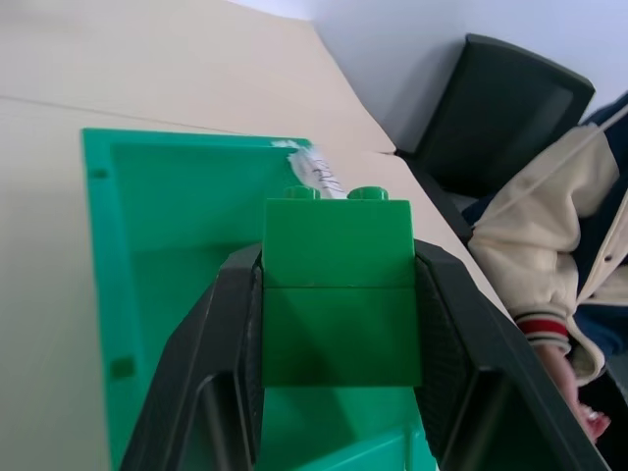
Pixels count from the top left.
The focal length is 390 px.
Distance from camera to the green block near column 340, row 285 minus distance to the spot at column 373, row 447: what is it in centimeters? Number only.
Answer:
-7.7
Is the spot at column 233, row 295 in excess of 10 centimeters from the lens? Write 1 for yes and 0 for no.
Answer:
0
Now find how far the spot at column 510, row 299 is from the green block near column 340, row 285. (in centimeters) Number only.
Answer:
53.2
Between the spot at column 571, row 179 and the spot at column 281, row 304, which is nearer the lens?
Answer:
spot at column 281, row 304
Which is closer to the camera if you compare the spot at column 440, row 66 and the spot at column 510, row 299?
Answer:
spot at column 510, row 299
